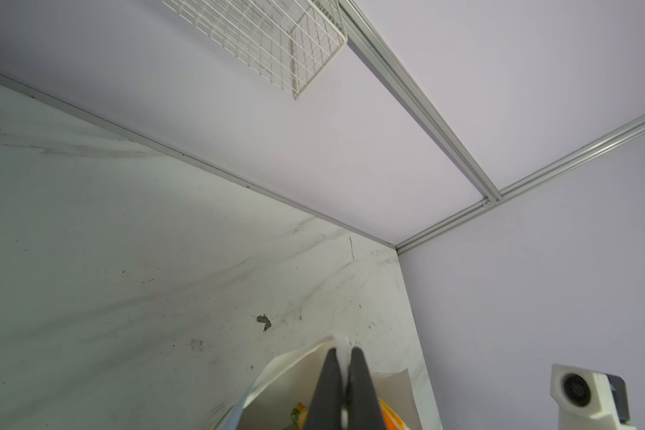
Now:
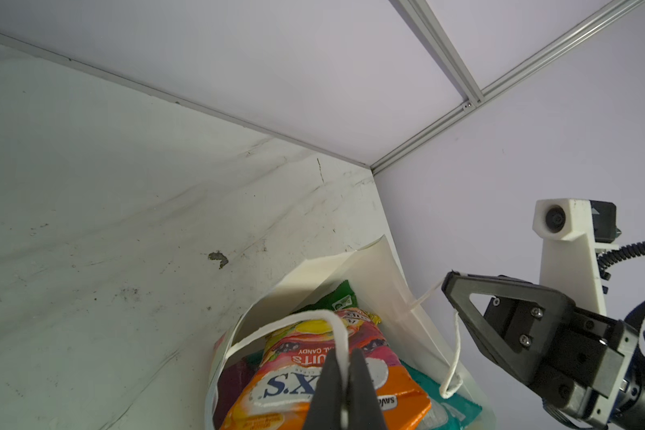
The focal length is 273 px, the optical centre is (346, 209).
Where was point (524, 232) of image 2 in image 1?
[546, 329]
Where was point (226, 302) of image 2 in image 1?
[266, 363]
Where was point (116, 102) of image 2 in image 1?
[208, 186]
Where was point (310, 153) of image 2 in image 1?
[344, 232]
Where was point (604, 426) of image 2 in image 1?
moved
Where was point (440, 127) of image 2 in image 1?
[462, 218]
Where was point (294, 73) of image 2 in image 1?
[341, 170]
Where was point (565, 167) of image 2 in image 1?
[583, 269]
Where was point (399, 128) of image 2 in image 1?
[424, 216]
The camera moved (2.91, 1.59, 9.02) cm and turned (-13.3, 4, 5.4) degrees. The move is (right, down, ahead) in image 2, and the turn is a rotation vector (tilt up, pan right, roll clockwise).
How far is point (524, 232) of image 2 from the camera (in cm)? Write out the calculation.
Match in image 1: (546, 329)
Lens distortion: small, but non-square pixels can throw off triangulation
Estimated depth ≈ 72.8 cm
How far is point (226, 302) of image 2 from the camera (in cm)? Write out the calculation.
Match in image 1: (266, 363)
Lens distortion: small, but non-square pixels can throw off triangulation
Estimated depth ≈ 42.1 cm
